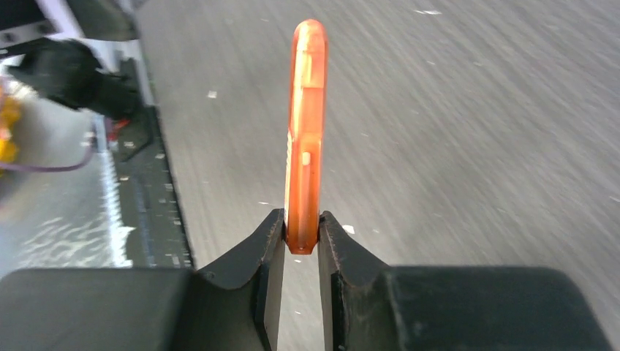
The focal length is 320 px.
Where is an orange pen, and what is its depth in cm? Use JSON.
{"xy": [308, 61], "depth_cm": 10.2}
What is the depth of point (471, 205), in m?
0.266
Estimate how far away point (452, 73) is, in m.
0.301
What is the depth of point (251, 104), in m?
0.408
